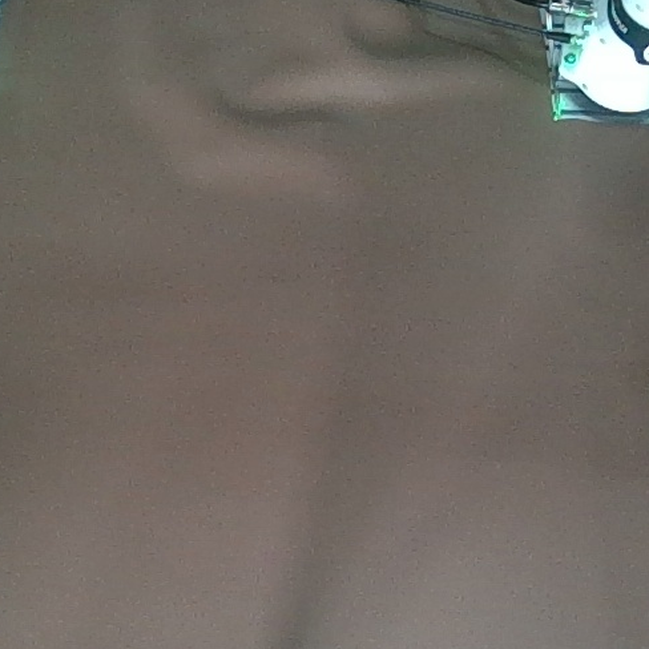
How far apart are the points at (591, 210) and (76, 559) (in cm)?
82.7
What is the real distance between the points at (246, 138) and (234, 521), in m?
0.539
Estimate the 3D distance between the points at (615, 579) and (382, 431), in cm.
32.6
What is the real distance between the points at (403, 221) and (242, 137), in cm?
25.4
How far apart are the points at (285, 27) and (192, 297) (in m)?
0.446
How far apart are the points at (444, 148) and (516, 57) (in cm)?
19.0
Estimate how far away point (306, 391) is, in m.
1.111
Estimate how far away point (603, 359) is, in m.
1.126
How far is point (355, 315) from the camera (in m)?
1.145
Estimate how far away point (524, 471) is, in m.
1.079
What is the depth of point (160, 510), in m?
1.066
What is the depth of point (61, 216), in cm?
119.0
